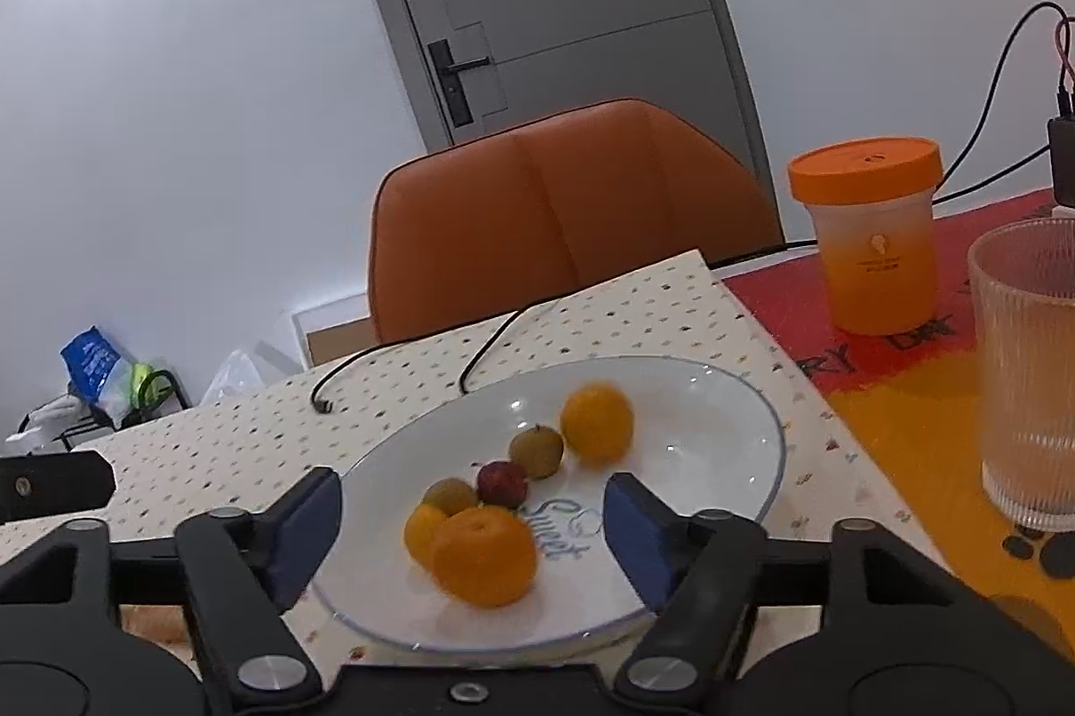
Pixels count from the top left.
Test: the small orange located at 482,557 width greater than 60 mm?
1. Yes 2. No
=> 2
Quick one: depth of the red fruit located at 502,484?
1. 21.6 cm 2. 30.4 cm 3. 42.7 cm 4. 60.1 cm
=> 2
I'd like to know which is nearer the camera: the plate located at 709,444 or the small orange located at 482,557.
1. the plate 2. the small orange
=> 2
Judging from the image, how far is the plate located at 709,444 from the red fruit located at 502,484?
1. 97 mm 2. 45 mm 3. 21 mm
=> 1
